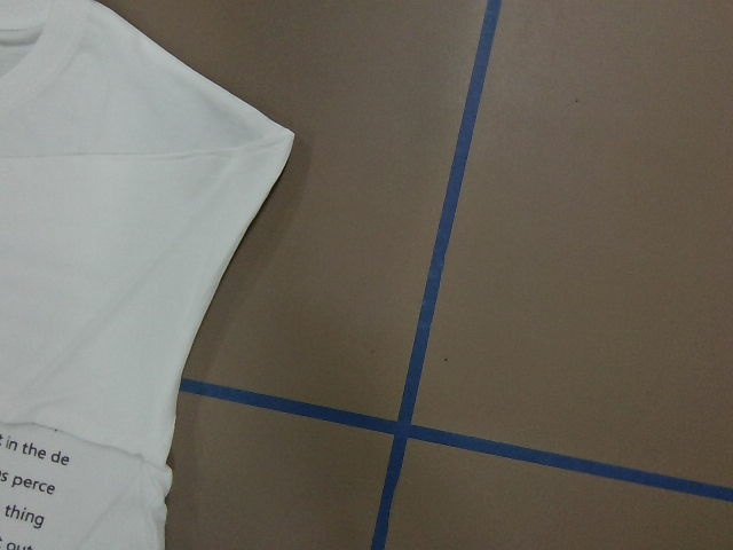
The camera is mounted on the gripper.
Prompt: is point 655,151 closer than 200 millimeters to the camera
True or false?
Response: False

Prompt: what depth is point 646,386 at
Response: 390 millimeters

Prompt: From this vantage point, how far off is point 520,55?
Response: 393 millimeters

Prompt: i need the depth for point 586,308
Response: 390 millimeters

